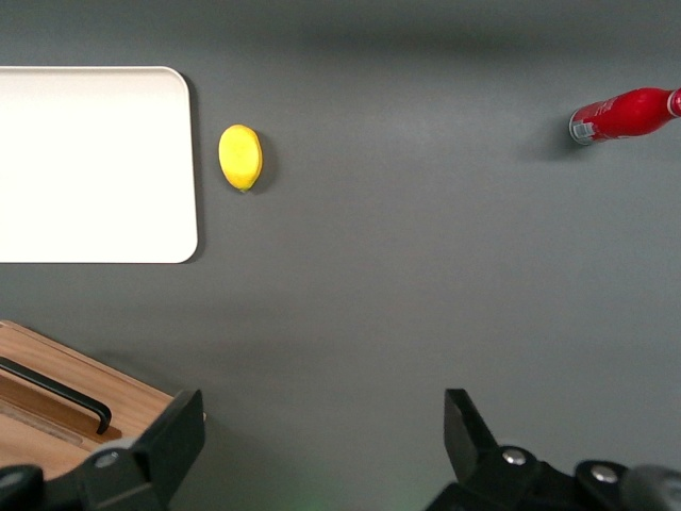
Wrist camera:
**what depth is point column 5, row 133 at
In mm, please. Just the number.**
572

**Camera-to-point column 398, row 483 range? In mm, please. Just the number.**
666

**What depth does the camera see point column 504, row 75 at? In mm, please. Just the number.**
563

